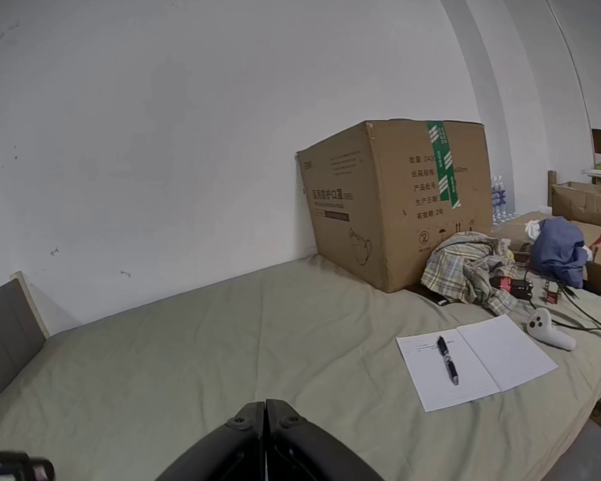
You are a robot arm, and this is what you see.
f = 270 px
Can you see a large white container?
no
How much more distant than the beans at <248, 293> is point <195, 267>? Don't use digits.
beans not visible
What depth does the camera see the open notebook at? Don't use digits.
forty-two centimetres
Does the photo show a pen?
yes
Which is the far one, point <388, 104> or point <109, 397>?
point <388, 104>
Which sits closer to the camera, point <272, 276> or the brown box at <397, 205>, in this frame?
the brown box at <397, 205>
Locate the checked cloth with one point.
<468, 273>
